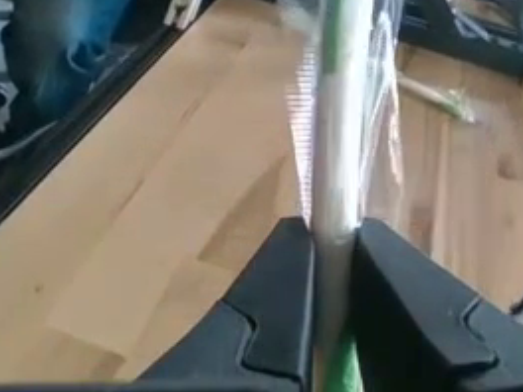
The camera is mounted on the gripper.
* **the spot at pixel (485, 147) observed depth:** 48.5 centimetres.
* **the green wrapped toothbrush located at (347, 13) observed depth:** 9.3 centimetres.
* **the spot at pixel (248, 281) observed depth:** 8.0 centimetres.
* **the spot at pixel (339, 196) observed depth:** 9.5 centimetres.
